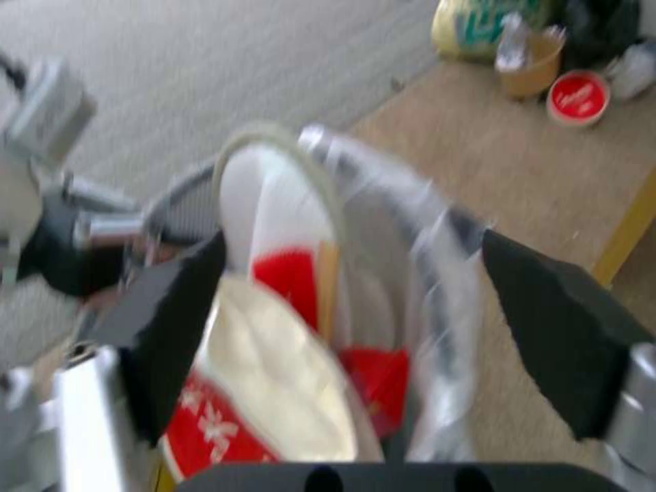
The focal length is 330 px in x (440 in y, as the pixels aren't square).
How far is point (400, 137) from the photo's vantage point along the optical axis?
0.82m

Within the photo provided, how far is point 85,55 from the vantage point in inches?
53.86

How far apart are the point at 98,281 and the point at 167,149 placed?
0.80 meters

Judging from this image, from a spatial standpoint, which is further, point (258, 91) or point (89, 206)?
point (258, 91)

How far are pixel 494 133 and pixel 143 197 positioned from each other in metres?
0.86

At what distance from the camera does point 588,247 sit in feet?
1.91

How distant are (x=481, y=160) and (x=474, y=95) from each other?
0.686ft

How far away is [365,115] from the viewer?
35.18 inches

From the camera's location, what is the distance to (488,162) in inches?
28.75

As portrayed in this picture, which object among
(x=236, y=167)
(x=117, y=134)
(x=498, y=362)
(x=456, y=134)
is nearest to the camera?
(x=236, y=167)

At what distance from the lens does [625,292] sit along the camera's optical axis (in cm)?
52.6

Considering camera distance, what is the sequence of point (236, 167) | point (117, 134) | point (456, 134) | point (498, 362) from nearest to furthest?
point (236, 167), point (498, 362), point (456, 134), point (117, 134)

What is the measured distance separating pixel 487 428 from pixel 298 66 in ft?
3.13

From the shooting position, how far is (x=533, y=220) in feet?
2.06

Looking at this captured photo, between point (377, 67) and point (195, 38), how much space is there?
2.561ft

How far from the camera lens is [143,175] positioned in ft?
2.86

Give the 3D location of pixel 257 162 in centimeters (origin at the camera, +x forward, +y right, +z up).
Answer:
(19.4, -4.1, 3.6)

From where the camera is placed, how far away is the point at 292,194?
186mm

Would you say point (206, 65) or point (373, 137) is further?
point (206, 65)

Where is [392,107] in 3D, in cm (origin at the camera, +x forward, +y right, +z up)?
(89.0, 17.3, 27.9)

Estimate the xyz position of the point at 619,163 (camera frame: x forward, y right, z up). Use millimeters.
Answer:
(674, 599, 127)

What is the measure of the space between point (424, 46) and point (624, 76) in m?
0.52

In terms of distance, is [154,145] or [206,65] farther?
[206,65]
